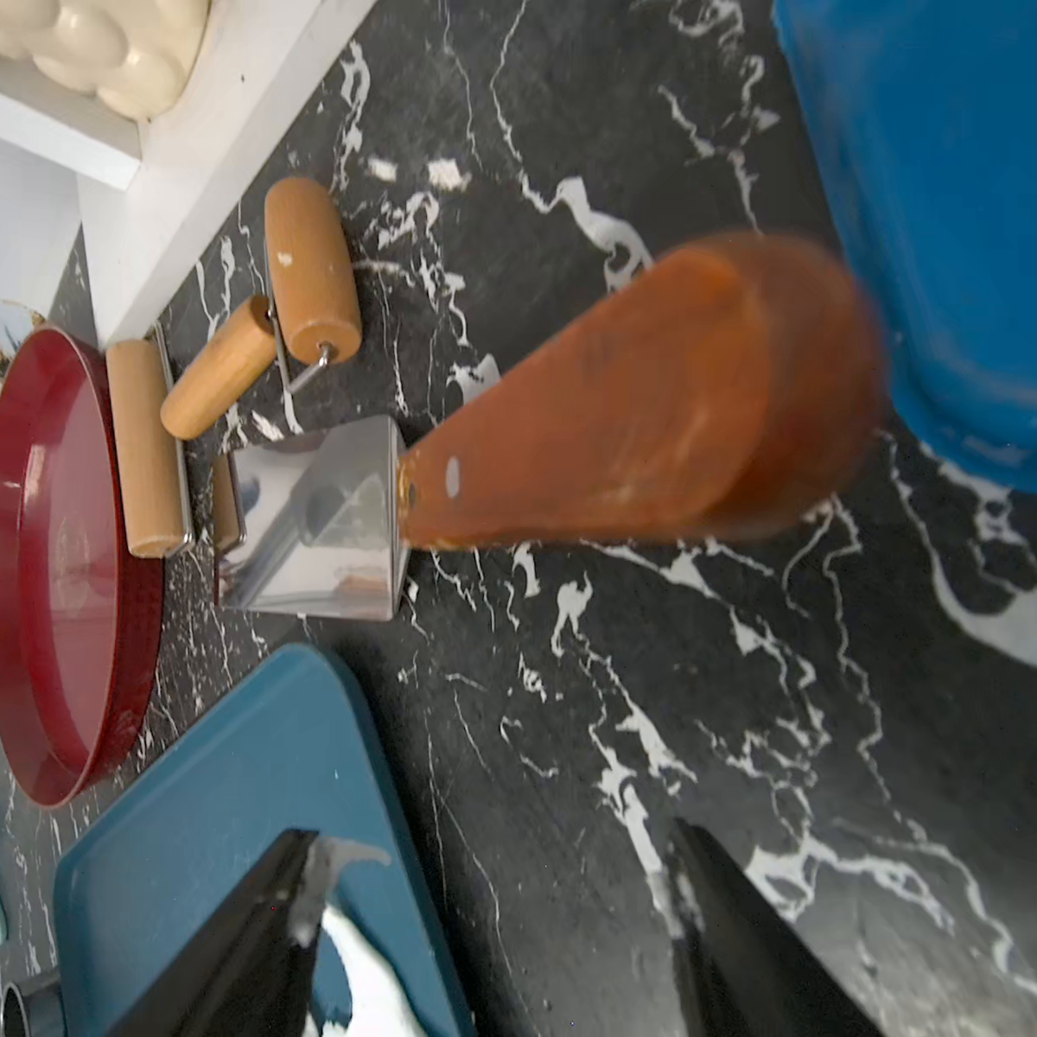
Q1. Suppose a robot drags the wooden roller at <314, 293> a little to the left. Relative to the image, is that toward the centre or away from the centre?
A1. Away from the centre

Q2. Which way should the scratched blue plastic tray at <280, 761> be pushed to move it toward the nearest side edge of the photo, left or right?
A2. Left

